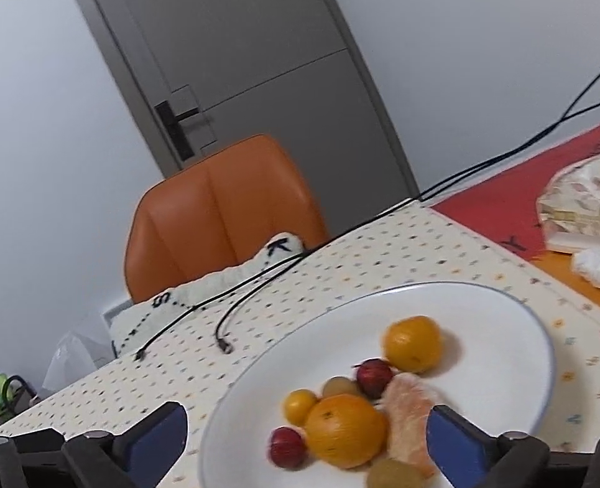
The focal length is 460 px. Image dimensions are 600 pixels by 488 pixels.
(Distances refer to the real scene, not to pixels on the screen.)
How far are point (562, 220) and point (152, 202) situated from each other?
0.886 m

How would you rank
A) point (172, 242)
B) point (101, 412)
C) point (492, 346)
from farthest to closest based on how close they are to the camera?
1. point (172, 242)
2. point (101, 412)
3. point (492, 346)

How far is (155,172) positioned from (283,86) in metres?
0.578

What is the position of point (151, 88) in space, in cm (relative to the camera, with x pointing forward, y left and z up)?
(160.8, 54.7, 59.0)

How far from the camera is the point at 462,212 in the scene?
51.0 cm

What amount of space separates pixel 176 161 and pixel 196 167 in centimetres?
70.3

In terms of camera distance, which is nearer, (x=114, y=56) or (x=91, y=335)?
(x=114, y=56)

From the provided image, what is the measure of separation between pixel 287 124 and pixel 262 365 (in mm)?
1521

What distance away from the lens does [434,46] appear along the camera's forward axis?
3.955 ft

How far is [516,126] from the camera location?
3.367 ft

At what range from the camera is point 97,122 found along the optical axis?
1.607 m

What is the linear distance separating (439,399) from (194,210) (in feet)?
2.766

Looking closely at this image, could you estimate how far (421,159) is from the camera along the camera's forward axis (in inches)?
66.69

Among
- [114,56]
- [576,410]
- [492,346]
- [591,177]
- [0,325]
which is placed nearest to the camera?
[576,410]

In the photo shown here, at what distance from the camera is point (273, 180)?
0.902 meters

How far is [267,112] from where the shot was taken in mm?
1714

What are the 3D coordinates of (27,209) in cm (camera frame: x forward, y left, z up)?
(161.1, 107.2, 16.4)

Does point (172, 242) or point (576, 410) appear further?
point (172, 242)

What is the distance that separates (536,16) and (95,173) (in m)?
1.531

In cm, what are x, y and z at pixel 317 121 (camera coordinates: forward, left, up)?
(175.9, -6.6, 47.6)

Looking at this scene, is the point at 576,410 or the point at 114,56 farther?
the point at 114,56

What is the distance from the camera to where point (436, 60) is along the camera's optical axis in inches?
48.64

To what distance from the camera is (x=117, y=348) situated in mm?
913
